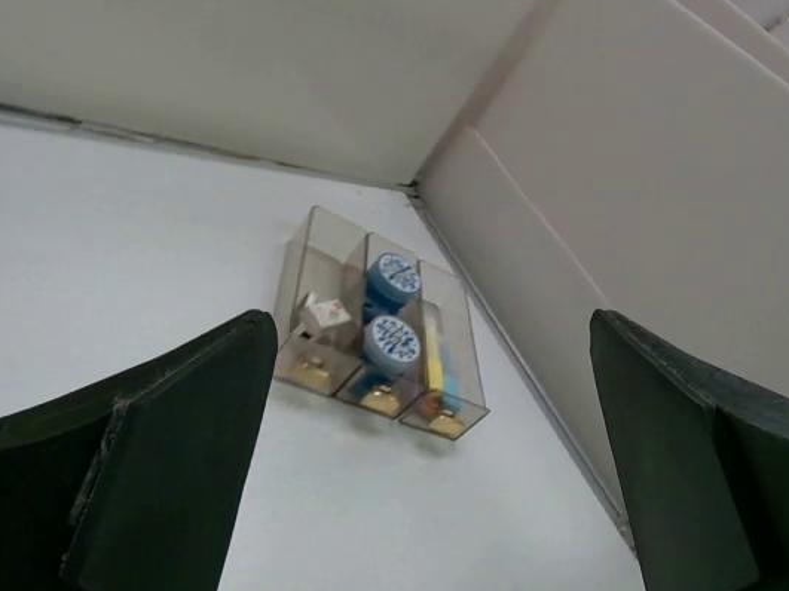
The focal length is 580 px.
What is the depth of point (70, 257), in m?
0.529
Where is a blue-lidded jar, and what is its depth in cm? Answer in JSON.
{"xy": [393, 285], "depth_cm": 68.3}
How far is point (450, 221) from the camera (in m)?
1.039
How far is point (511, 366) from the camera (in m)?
0.866
